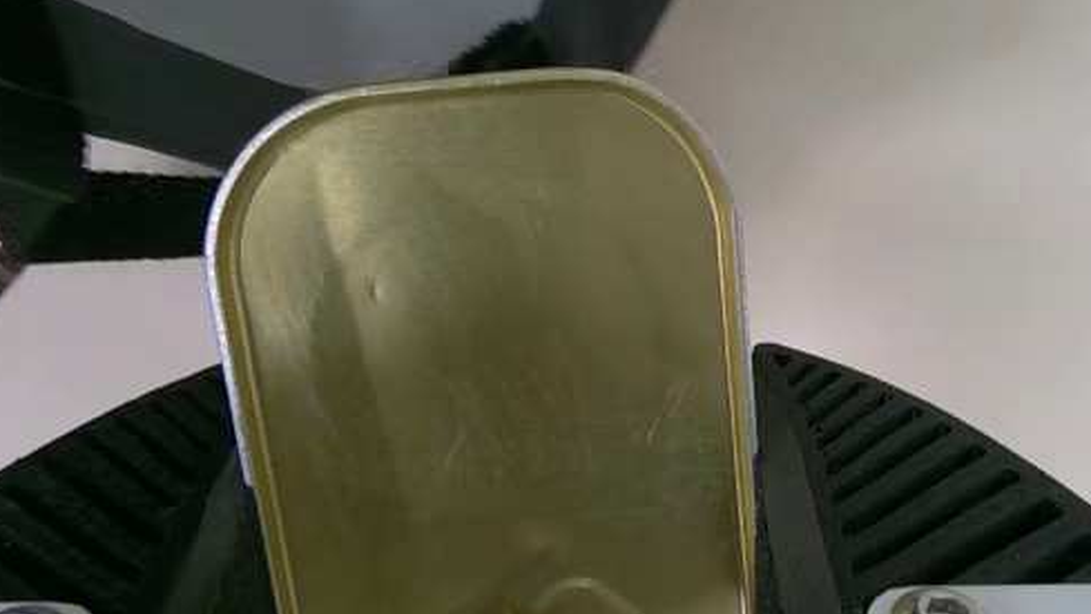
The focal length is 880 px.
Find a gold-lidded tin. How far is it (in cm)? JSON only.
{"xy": [474, 277], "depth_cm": 9.2}
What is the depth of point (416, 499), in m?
0.094
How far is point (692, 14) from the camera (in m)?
0.265
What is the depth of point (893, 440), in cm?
9.2
